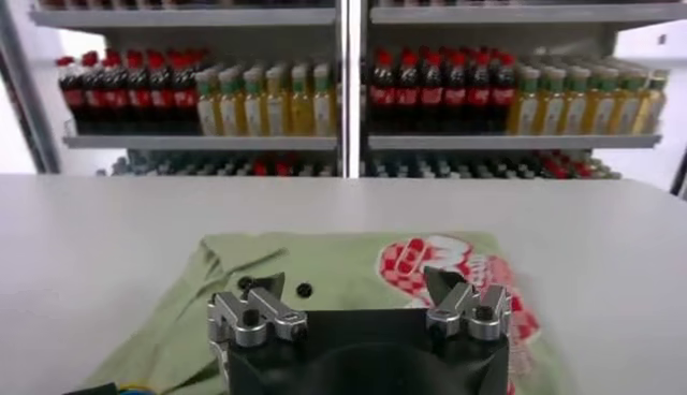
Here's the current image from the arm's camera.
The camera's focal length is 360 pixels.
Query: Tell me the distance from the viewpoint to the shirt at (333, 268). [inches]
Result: Roughly 14.6 in.
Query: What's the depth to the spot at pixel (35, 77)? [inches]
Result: Close to 67.5 in.
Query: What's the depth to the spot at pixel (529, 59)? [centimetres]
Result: 123.1 cm.
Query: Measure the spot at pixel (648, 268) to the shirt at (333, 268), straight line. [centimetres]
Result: I'd say 32.7 cm.
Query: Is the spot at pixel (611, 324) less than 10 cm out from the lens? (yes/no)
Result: No.
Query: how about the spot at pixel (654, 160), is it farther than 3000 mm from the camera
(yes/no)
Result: No.
